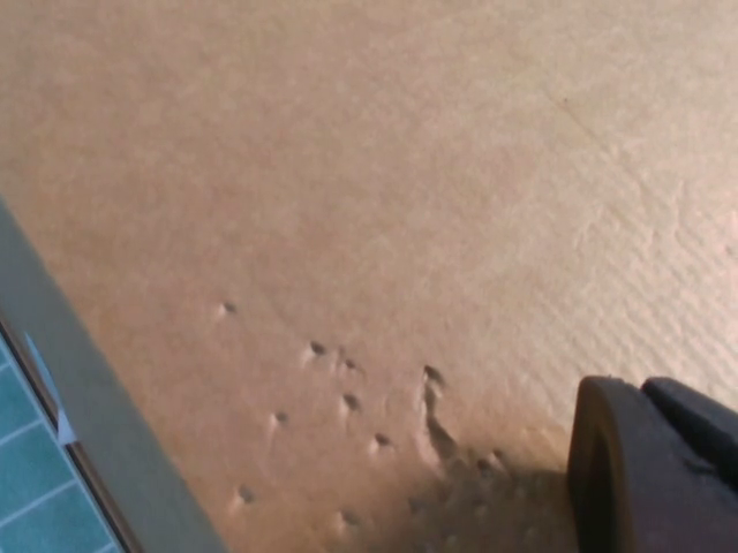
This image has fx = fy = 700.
For this image, determine the depth of the spot at pixel column 344, row 371. (in inches) No need to be exact. Just the number.
5

Is the separation between the spot at pixel column 271, row 85 and the camera under 10in? Answer yes or no.
Yes.

what depth is the spot at pixel column 635, row 298 at
(in inches) No need to be exact. Just the number.
6

Distance of the spot at pixel column 437, row 289 relative to the spot at pixel column 290, row 300, in inches? No need to be exact. Just the number.
1

What's the distance from my viewpoint to the spot at pixel column 332, row 377, in inches? No need to be exact. Just the number.
5

